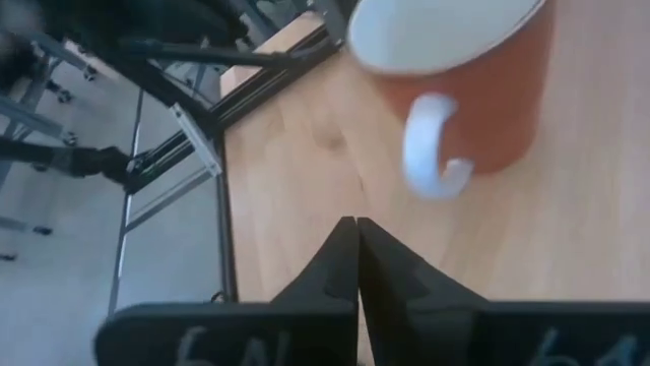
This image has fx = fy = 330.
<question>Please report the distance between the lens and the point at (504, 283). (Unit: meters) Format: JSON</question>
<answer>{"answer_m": 0.19}</answer>
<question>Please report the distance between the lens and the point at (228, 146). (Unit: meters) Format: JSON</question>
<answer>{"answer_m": 0.67}</answer>
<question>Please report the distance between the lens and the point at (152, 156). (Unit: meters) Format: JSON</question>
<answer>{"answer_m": 0.77}</answer>
